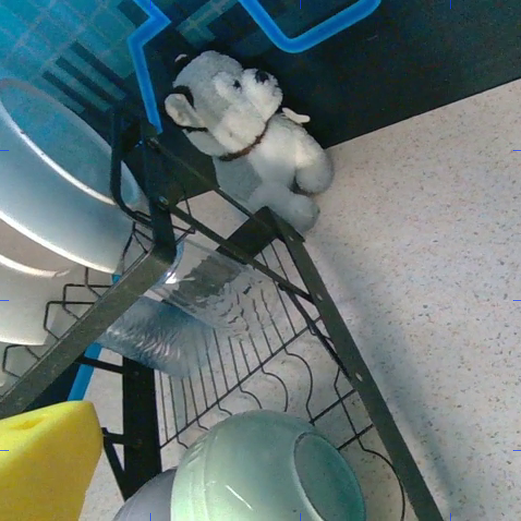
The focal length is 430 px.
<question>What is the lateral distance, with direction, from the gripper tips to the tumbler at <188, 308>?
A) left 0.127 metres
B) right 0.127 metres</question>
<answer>A)</answer>
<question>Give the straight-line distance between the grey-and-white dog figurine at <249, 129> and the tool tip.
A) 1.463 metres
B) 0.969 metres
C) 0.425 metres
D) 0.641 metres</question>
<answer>C)</answer>
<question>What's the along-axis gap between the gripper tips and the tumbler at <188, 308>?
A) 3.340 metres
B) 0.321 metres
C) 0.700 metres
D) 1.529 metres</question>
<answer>B)</answer>
